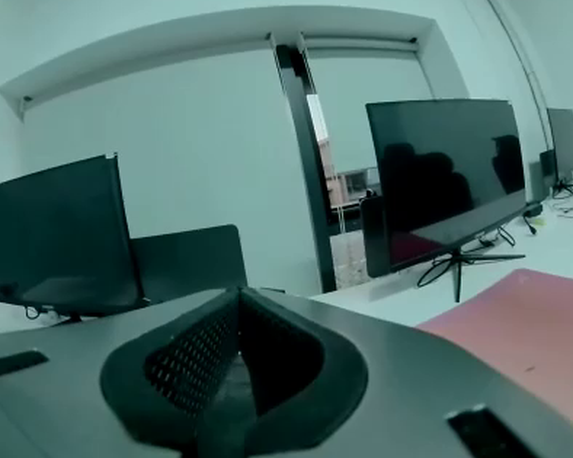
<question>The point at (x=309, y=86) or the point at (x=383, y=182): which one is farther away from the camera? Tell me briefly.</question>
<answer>That would be the point at (x=309, y=86).</answer>
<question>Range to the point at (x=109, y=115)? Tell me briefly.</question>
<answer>Estimated at 61.2 cm.</answer>
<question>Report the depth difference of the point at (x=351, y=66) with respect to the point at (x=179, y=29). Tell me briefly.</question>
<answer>It's 29.0 cm deeper.</answer>
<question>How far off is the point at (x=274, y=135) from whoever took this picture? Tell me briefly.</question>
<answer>75.9 cm or so.</answer>
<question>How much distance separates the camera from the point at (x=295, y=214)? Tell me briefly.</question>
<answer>Close to 80.4 cm.</answer>
